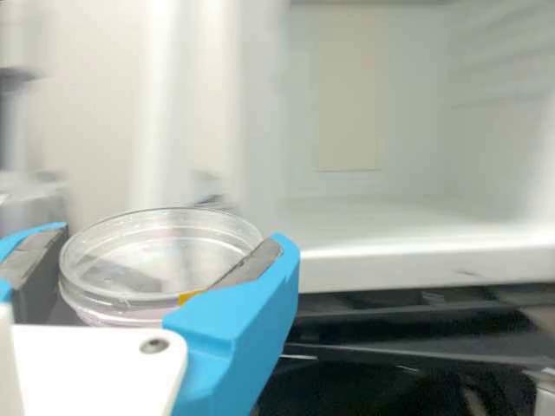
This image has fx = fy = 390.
nearer the camera, the point at (465, 42) or the point at (238, 33)	The point at (238, 33).
lens-to-point at (427, 67) distance	56.3 centimetres.
viewer distance to the point at (520, 329)	33.5 centimetres.
line length the point at (238, 33) to the point at (520, 329)	33.7 centimetres.
the point at (337, 74) z distance from camera	57.5 centimetres.
